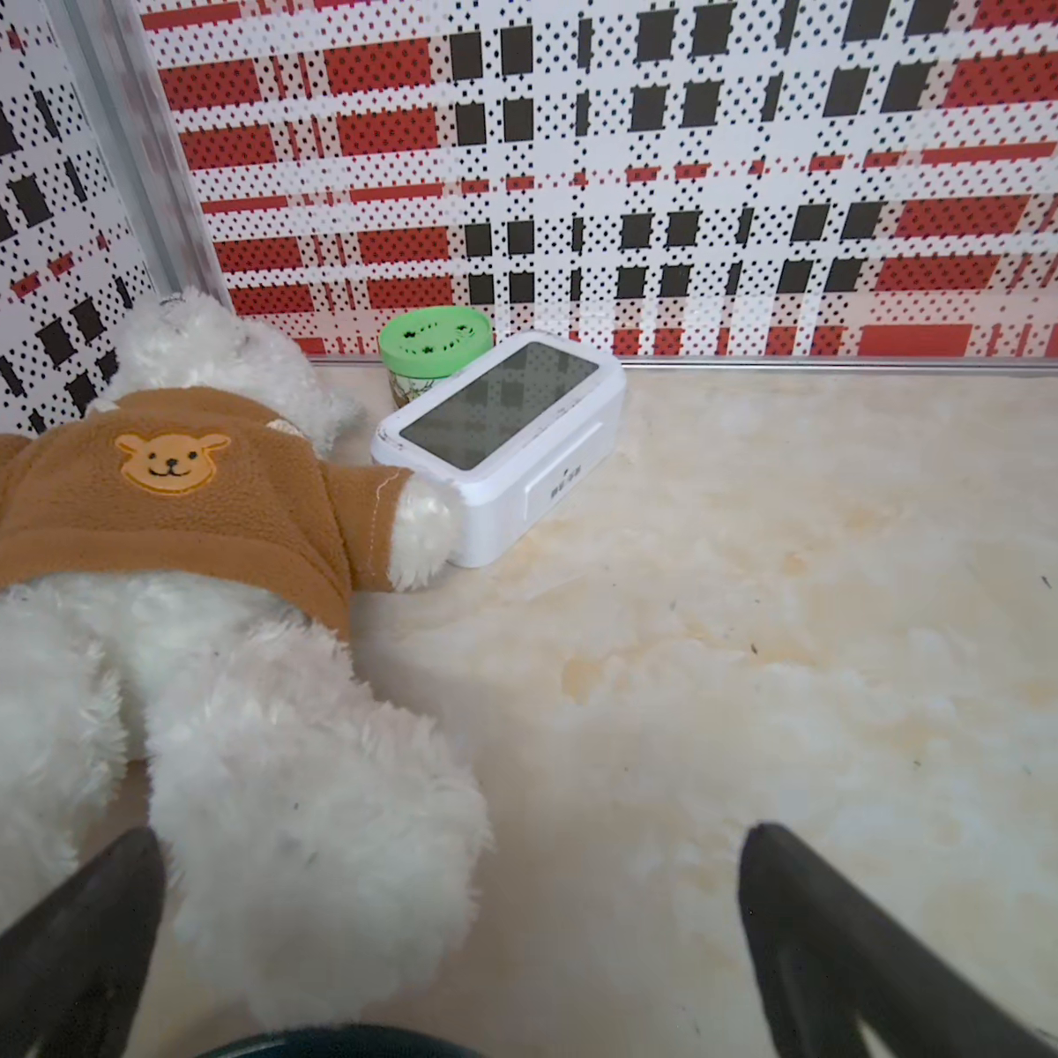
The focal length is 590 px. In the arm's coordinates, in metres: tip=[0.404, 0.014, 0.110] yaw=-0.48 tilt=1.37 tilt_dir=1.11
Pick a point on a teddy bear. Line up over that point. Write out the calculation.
Teddy bear: pixel (143, 569)
Spot straight below the gripper: (485, 1049)
Error right in the picture: about -0.102 m
Error up in the picture: about 0.099 m
Picture right, in the arm's axes = (cos(yaw), sin(yaw)) = (cos(-0.48), sin(-0.48)) = (0.887, -0.462)
Picture up, in the arm's axes = (-sin(yaw), cos(yaw)) = (0.462, 0.887)
Move = error right * picture right + error up * picture up = -0.102 * (0.887, -0.462) + 0.099 * (0.462, 0.887) = (-0.045, 0.135) m
New position = tip + move = (0.404, 0.014) + (-0.045, 0.135) = (0.359, 0.149) m
Length of the move = sqrt((-0.045)^2 + 0.135^2) = 0.142 m
Lined up already (within 0.02 m)? 0.142 >= 0.02, so no
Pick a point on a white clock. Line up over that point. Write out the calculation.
White clock: pixel (502, 442)
Spot straight below the gripper: (485, 1049)
Error right in the picture: about 0.021 m
Error up in the picture: about 0.206 m
Picture right, in the arm's axes = (cos(yaw), sin(yaw)) = (cos(-0.48), sin(-0.48)) = (0.887, -0.462)
Picture up, in the arm's axes = (-sin(yaw), cos(yaw)) = (0.462, 0.887)
Move = error right * picture right + error up * picture up = 0.021 * (0.887, -0.462) + 0.206 * (0.462, 0.887) = (0.114, 0.173) m
New position = tip + move = (0.404, 0.014) + (0.114, 0.173) = (0.518, 0.187) m
Length of the move = sqrt(0.114^2 + 0.173^2) = 0.207 m
Lined up already (within 0.02 m)? 0.207 >= 0.02, so no
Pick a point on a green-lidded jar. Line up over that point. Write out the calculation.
Green-lidded jar: pixel (433, 344)
Spot straight below the gripper: (485, 1049)
Error right in the picture: about -0.014 m
Error up in the picture: about 0.312 m
Picture right, in the arm's axes = (cos(yaw), sin(yaw)) = (cos(-0.48), sin(-0.48)) = (0.887, -0.462)
Picture up, in the arm's axes = (-sin(yaw), cos(yaw)) = (0.462, 0.887)
Move = error right * picture right + error up * picture up = -0.014 * (0.887, -0.462) + 0.312 * (0.462, 0.887) = (0.132, 0.283) m
New position = tip + move = (0.404, 0.014) + (0.132, 0.283) = (0.536, 0.297) m
Length of the move = sqrt(0.132^2 + 0.283^2) = 0.312 m
Lined up already (within 0.02 m)? 0.312 >= 0.02, so no
